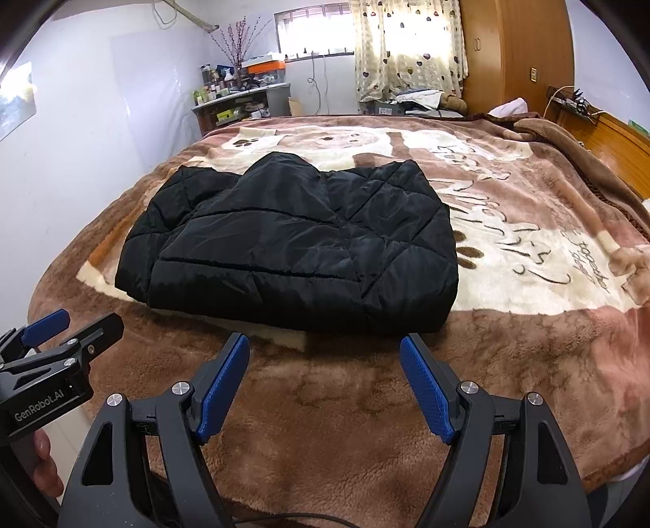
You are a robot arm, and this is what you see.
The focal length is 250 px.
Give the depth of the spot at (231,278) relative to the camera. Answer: 26.5 centimeters
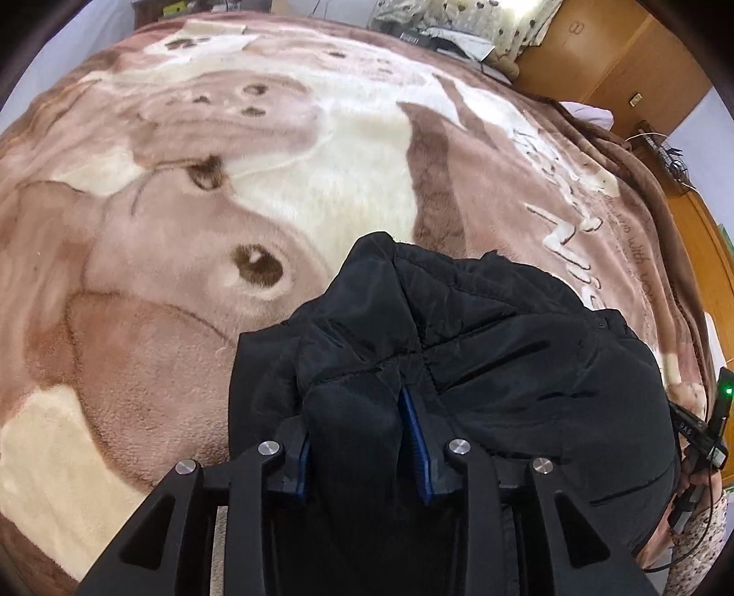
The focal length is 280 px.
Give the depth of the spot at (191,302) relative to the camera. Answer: 16.0 centimeters
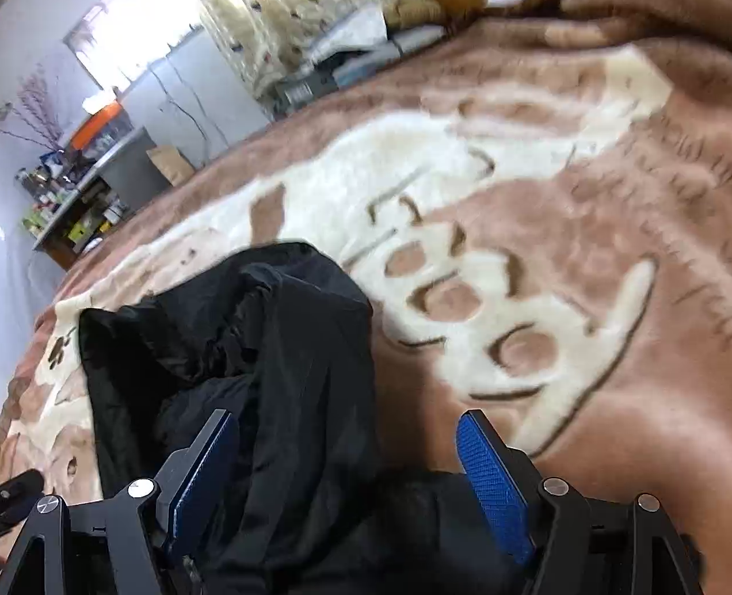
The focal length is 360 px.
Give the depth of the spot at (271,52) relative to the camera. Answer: 117.7 centimeters
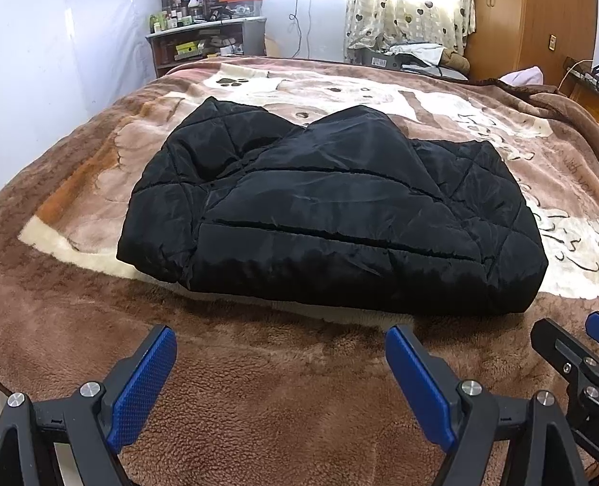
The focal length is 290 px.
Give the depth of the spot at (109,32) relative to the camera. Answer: 111.6 centimeters
